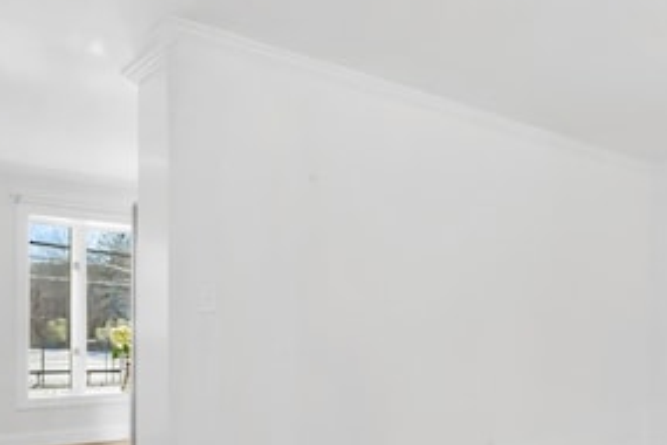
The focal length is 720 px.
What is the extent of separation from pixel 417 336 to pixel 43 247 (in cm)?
449

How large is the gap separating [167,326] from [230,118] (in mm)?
1122

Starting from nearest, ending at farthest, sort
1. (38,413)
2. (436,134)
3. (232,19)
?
1. (232,19)
2. (436,134)
3. (38,413)

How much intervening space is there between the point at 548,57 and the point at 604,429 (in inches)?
129

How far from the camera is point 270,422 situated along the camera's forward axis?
3.95 m

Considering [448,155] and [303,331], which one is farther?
[448,155]

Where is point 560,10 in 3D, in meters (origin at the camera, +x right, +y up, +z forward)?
(1.07, 0.99, 3.35)

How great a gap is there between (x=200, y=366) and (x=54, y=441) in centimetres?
427

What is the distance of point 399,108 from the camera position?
15.3ft

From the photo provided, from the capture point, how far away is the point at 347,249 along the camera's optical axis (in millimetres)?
4340

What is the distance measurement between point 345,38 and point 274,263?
4.07 feet

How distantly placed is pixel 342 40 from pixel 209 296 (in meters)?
1.49

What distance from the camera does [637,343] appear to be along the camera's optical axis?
5.88 meters

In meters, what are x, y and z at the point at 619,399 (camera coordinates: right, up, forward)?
(2.43, -1.50, 5.69)

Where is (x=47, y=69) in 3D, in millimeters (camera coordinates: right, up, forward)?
(-1564, 842, 4739)

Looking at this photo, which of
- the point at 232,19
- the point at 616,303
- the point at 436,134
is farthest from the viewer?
the point at 616,303

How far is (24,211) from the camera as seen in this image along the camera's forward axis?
7.56m

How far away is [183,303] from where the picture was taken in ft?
12.6

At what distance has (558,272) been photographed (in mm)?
5396

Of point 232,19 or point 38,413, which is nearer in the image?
point 232,19

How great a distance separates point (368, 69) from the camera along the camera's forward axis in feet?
14.3

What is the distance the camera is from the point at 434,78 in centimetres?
443

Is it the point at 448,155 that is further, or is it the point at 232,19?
the point at 448,155
